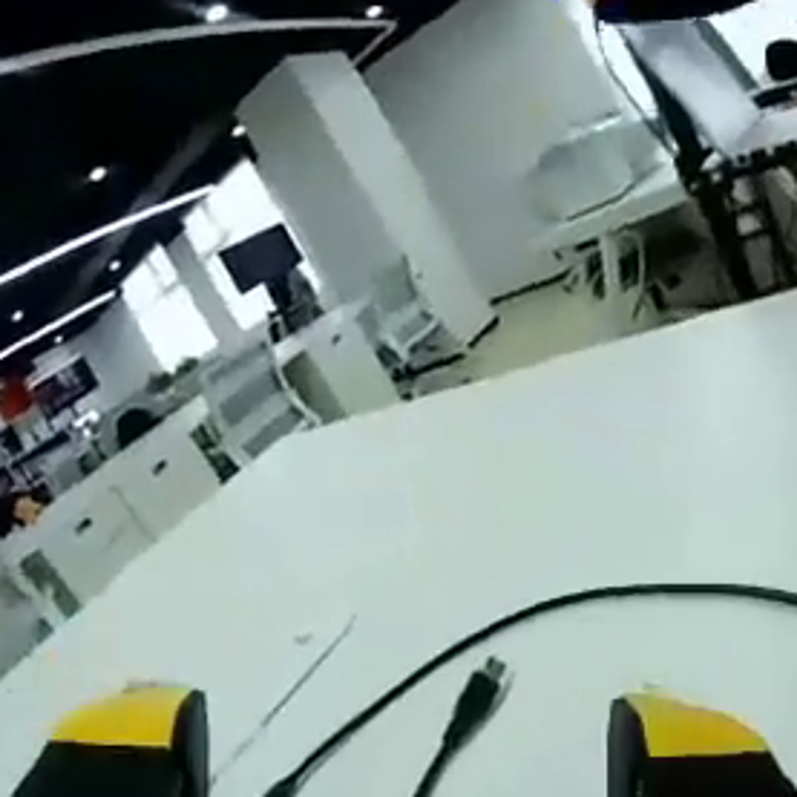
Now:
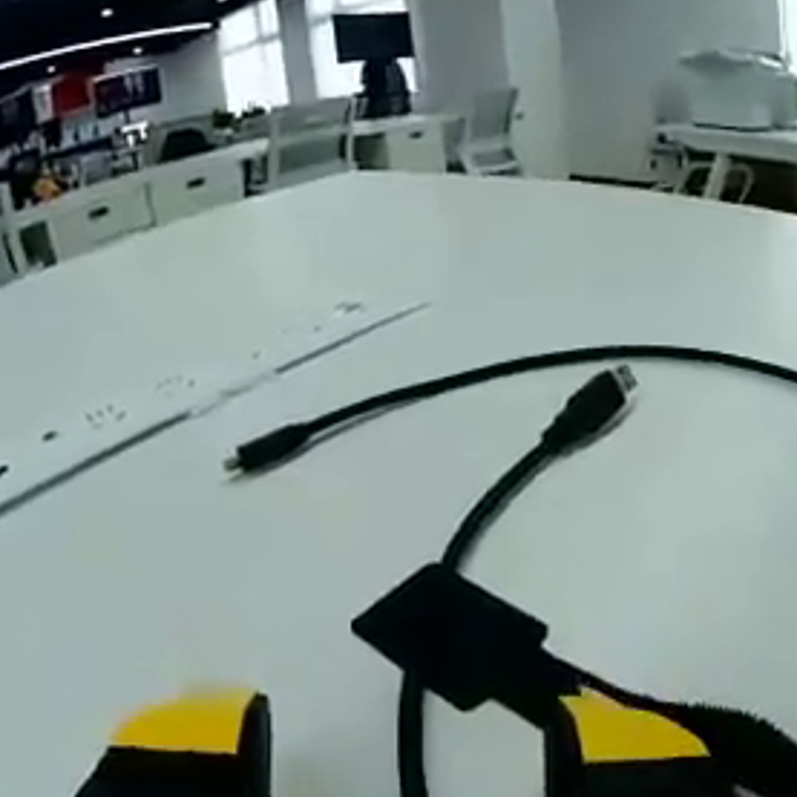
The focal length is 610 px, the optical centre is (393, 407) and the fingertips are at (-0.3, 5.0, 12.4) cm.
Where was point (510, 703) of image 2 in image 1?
out of view
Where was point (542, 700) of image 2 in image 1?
out of view
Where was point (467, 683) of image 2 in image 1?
out of view
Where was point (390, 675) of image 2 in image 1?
out of view
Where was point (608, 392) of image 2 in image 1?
[483, 685]
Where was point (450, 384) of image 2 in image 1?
[386, 702]
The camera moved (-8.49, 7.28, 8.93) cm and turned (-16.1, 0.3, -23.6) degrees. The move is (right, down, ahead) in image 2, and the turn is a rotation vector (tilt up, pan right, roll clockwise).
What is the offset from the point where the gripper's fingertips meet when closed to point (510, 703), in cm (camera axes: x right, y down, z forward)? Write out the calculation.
Same point in image 1: out of view, so can't triangulate
Depth: about 13.3 cm
Right of the camera: about 2.8 cm
Down from the camera: about 7.1 cm
From the fingertips = (right, down, depth) - fingertips = (2.8, 7.1, 13.3) - (-0.3, 5.0, 12.4) = (3.1, 2.1, 0.9) cm
Between the fingers? no
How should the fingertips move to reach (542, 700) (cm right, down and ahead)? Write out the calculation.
Same point in image 1: out of view, so can't triangulate
Depth: about 13.3 cm
Right of the camera: about 3.6 cm
Down from the camera: about 7.1 cm
From the fingertips = (right, down, depth) - fingertips = (3.6, 7.1, 13.3) - (-0.3, 5.0, 12.4) = (3.9, 2.1, 0.9) cm
Between the fingers? no
